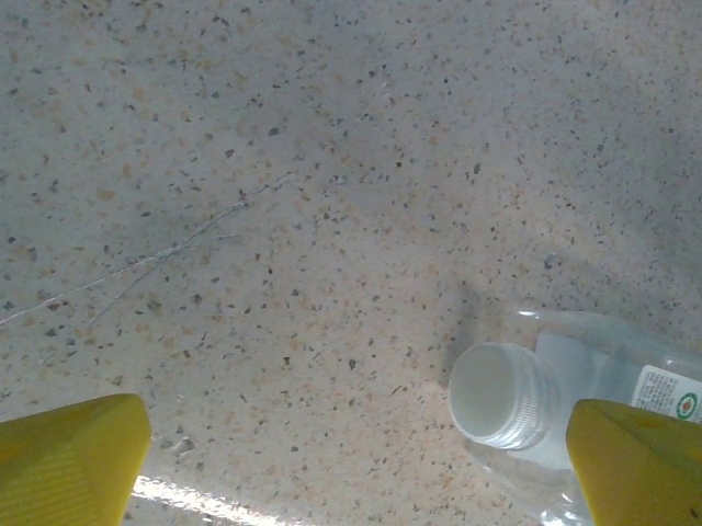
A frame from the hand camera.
| fingertips to the white label | 157 mm. |
